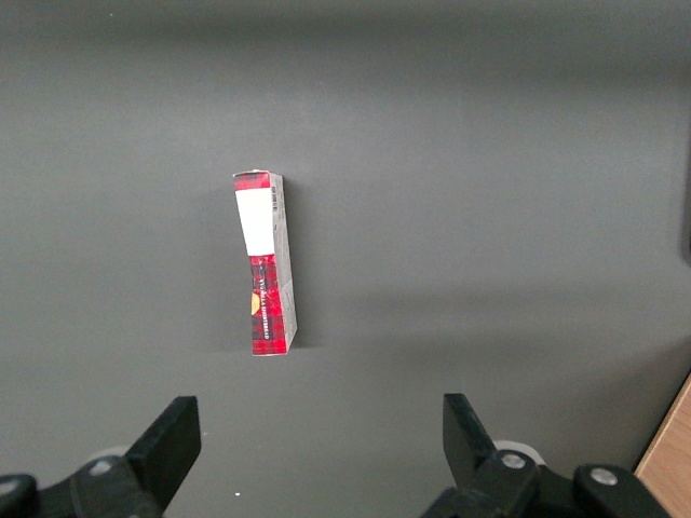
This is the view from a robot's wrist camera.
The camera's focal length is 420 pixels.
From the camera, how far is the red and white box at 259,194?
Its depth is about 45.0 cm.
